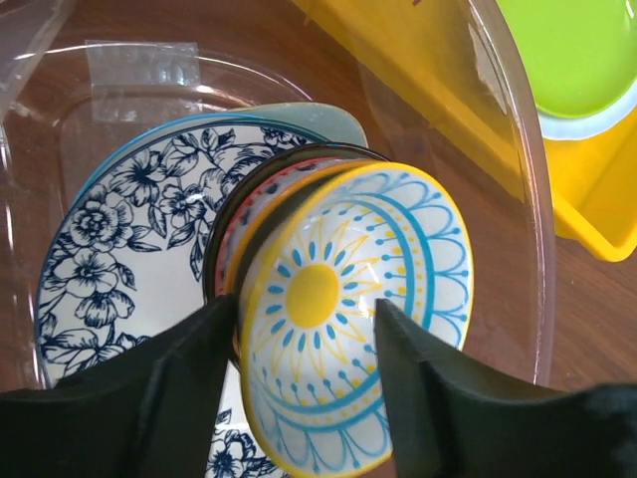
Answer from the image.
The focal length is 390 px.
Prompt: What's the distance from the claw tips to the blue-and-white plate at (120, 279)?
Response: About 4.9 inches from the blue-and-white plate at (120, 279).

